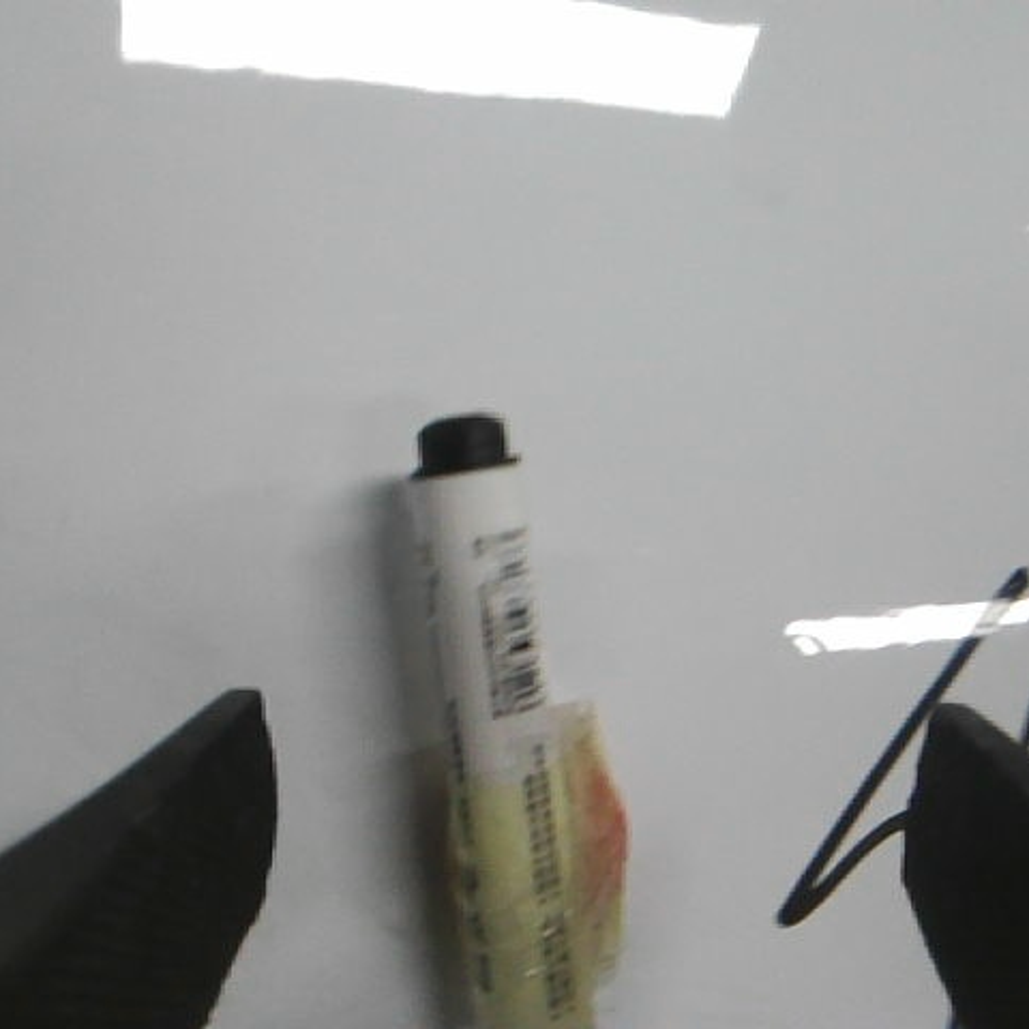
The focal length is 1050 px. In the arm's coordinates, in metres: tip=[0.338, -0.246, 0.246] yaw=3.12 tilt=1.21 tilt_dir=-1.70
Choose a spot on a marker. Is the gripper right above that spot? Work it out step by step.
Marker: at (502, 710)
Going straight down, the gripper lands at: (476, 982)
Error right in the image ≈ -0.006 m (as if seen from straight overhead; perspective puts the point's pixel right of the landing spot)
Error up in the image ≈ 0.025 m
Image right, in the arm's axes = (cos(yaw), sin(yaw)) = (cos(3.12), sin(3.12)) = (-1.000, 0.022)
Image up, in the arm's axes = (-sin(yaw), cos(yaw)) = (-0.022, -1.000)
Move = error right × image right + error up × image up = -0.006 × (-1.000, 0.022) + 0.025 × (-0.022, -1.000) = (0.005, -0.025) m
Target = tip + move = (0.338, -0.246) + (0.005, -0.025) = (0.343, -0.271) m
Distance to move = √(0.005² + (-0.025)²) = 0.025 m
Lined up (within 0.02 m)? 0.025 ≥ 0.02, so no
